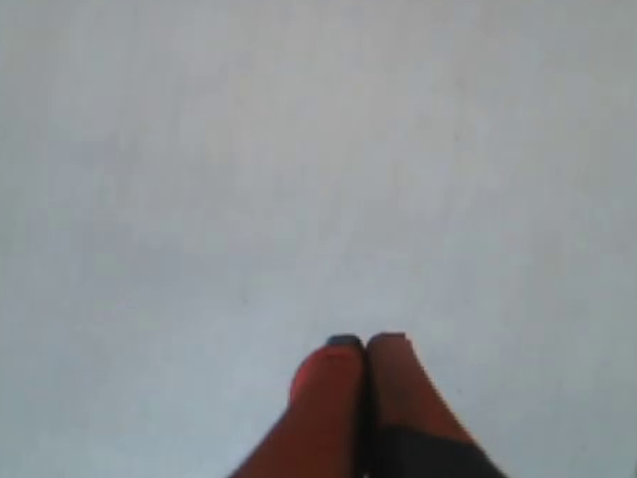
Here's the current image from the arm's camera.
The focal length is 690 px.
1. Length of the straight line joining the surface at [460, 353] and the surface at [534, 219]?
Approximately 5.1 cm.
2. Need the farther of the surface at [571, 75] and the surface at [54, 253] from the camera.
The surface at [54, 253].
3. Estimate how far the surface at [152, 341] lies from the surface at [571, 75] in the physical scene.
Approximately 16.4 cm.
